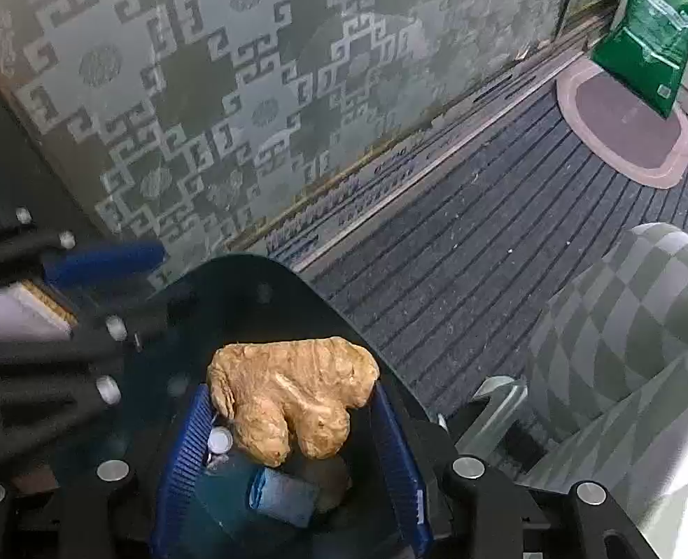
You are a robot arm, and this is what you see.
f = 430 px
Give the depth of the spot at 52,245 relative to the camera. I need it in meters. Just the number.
0.149

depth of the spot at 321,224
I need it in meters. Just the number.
0.542

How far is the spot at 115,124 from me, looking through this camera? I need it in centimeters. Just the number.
24.3

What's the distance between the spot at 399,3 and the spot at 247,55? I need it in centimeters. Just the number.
17.7

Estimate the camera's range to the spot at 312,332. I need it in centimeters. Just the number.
31.8

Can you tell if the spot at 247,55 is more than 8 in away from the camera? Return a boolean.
True

